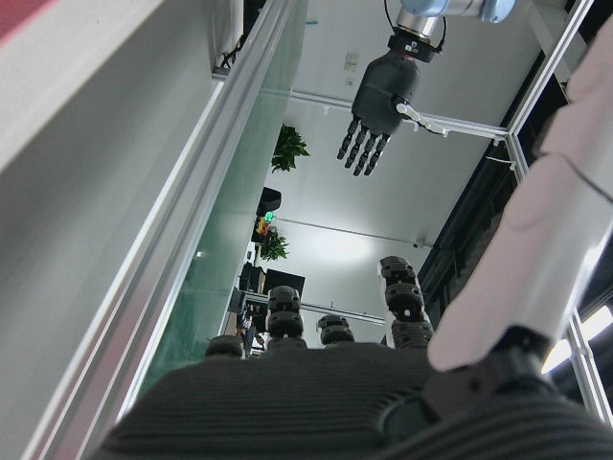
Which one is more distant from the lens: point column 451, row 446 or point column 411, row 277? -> point column 411, row 277
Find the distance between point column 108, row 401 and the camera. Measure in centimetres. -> 32.8
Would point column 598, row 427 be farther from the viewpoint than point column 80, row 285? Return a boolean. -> False
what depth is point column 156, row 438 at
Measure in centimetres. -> 7.9
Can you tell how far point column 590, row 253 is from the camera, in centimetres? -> 7.4
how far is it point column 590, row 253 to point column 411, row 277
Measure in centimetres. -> 13.7
